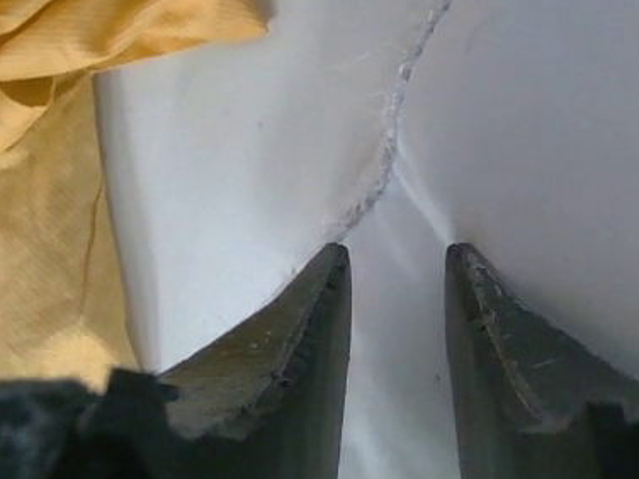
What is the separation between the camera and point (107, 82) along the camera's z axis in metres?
0.306

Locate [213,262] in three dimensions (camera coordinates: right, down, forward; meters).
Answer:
(-0.043, 0.009, 0.310)

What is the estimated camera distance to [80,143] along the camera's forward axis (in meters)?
0.307

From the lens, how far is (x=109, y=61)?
11.32 inches

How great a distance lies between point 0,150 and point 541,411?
0.288 metres

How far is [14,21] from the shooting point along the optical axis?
265mm

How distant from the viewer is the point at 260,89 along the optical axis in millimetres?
284

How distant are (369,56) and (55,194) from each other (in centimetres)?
14.3

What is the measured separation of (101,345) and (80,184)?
66 millimetres

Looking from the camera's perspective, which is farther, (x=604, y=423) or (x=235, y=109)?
(x=235, y=109)

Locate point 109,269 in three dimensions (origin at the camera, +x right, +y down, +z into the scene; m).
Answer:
(-0.087, 0.012, 0.320)

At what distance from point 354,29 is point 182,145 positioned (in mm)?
86

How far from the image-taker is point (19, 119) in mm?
293

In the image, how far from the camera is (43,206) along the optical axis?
0.312 m

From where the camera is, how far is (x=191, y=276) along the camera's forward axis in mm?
315

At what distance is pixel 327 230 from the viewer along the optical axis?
0.288 metres

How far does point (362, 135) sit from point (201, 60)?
0.237 ft

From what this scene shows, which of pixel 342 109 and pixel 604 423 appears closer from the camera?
pixel 604 423

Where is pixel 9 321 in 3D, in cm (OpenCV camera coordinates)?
(-12.3, 3.2, 31.2)

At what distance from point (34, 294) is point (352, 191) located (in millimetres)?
137
